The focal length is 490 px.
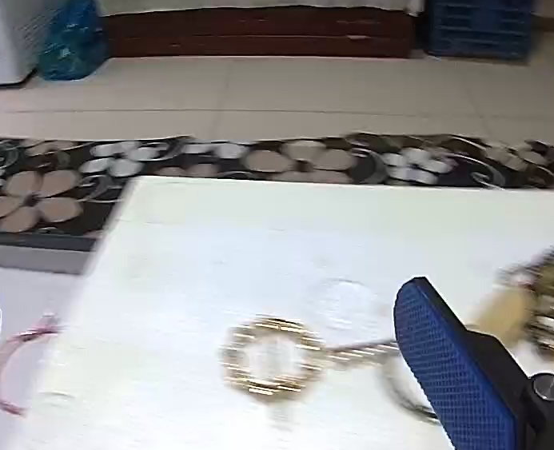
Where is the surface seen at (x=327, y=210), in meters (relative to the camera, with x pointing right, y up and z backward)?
(0.028, 0.008, -0.276)

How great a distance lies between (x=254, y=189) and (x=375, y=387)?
141 millimetres

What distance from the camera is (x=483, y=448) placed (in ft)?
0.253

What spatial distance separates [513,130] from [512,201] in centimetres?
120.3

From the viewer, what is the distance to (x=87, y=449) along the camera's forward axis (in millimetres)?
171

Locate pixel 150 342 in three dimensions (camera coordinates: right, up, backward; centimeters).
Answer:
(-5.5, -5.4, -21.1)

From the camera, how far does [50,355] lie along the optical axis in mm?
203

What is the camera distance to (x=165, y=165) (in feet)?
1.551

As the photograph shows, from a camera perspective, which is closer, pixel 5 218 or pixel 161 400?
pixel 161 400

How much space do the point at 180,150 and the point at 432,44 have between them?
1.434 metres

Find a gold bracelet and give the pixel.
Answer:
(275, 364)

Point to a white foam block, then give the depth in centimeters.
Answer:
(359, 220), 27.0 centimeters

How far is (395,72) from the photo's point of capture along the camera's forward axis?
1569mm

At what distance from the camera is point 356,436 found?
17.9cm

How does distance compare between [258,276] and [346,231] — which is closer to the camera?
[258,276]

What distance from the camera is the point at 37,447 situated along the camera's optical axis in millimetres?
169

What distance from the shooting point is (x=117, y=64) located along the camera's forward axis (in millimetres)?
1662

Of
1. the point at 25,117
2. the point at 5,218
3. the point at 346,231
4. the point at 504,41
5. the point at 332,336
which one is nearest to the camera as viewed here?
the point at 332,336

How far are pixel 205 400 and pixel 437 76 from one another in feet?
5.173

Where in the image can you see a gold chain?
(359,352)
